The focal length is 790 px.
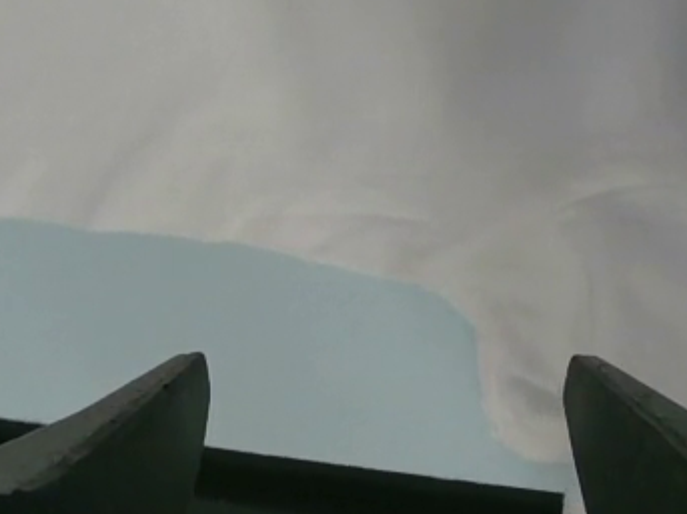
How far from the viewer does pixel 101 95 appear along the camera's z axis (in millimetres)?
285

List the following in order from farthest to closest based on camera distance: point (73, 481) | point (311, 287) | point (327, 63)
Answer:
point (311, 287) > point (327, 63) > point (73, 481)

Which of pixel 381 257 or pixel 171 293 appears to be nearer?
pixel 381 257

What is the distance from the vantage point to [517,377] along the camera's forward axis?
274mm

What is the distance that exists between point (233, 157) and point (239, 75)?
3.3 centimetres

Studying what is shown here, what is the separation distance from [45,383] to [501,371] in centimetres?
27.1

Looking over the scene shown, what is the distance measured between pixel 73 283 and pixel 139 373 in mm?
55

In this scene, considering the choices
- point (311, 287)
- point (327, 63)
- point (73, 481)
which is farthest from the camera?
point (311, 287)

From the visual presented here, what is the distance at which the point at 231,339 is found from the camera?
333 millimetres

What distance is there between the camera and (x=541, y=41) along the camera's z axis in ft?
0.662

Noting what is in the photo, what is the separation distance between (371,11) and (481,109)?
0.042 m

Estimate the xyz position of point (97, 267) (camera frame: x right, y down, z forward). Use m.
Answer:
(-0.112, 0.006, 0.347)

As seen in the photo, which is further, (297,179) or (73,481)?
(297,179)

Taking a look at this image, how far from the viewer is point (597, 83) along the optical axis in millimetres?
201

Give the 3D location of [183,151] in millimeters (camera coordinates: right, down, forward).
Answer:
(-60, -38, 283)

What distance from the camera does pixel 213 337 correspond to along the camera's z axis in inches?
13.27

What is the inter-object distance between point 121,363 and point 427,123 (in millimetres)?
223

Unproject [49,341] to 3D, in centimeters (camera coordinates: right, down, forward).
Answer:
(-15.4, 4.5, 40.1)

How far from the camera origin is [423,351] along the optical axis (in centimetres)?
28.7

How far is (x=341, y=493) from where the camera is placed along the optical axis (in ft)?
1.184

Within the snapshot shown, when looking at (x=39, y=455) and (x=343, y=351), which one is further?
(x=343, y=351)

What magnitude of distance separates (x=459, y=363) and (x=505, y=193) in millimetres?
77

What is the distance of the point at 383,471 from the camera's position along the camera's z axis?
0.336 metres
